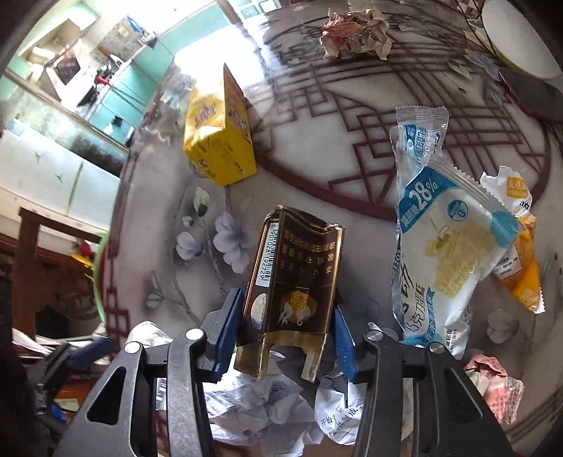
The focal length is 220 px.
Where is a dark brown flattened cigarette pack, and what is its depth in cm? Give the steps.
Position in the image: (291, 281)
Edges: (247, 287), (333, 305)
Span in the image = sqrt((333 - 247)**2 + (305 - 287)**2) = 88 px
Actual span ~ 4.2 cm
Depth = focal length * actual span / span in the image = 220 * 4.2 / 88 = 10.5 cm
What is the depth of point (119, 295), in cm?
21.8
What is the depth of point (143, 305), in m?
0.195
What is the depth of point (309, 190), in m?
0.158
